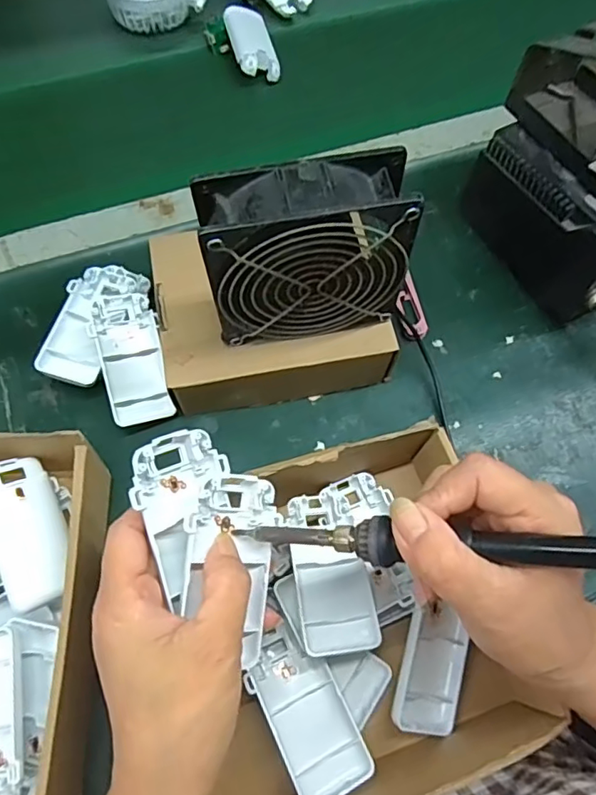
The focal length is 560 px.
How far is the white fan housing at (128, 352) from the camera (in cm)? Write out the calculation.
Endpoints: (116, 295), (147, 423)
Real span ≈ 9.7 cm
Span in pixels = √((147 − 116)² + (423 − 295)²) = 132 px
Depth = focal length × real span / span in pixels = 560 × 9.7 / 132 = 41.2 cm
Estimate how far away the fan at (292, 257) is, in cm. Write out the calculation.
Endpoints: (198, 244), (423, 206)
Real span ≈ 14.0 cm
Span in pixels = √((423 − 198)² + (244 − 206)²) = 228 px
Depth = focal length × real span / span in pixels = 560 × 14.0 / 228 = 34.4 cm
